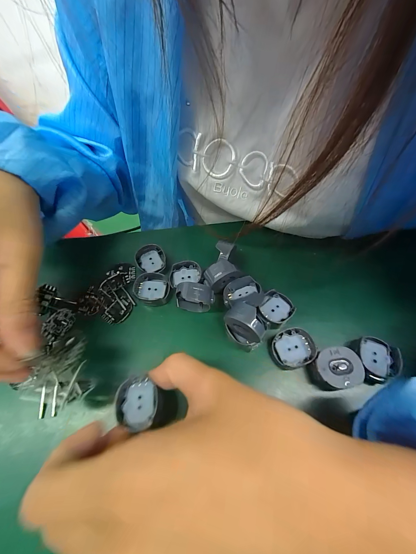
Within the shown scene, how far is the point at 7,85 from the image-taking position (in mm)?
1425

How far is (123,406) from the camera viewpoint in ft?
0.451

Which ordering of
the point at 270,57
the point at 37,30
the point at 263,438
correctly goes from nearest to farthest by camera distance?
the point at 263,438 → the point at 270,57 → the point at 37,30

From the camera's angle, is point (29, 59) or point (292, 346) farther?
point (29, 59)

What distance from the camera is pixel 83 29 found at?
0.554 feet

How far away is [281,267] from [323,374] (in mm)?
91

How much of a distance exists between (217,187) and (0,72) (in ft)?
6.828

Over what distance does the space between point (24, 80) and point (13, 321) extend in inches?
85.68

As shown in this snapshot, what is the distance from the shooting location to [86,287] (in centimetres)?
19.7

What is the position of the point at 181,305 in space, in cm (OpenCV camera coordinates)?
(-2.1, 2.2, 18.1)

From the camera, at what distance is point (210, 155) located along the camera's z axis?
0.605 feet

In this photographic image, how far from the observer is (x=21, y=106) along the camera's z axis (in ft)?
4.914

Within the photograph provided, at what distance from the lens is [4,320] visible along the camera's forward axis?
11.3 cm

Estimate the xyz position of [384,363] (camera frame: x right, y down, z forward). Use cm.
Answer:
(11.6, 5.7, 15.2)

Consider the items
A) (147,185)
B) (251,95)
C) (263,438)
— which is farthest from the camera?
(147,185)

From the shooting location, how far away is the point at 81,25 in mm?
168

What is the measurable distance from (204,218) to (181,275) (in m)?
0.084

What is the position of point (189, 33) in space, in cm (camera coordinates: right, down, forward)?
(-1.1, -14.3, 13.4)

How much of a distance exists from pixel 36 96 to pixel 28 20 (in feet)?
1.217

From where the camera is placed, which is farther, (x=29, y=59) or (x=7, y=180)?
(x=29, y=59)

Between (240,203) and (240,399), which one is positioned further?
(240,203)

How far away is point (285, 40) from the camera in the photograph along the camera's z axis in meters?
0.117

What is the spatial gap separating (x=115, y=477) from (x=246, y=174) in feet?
0.646
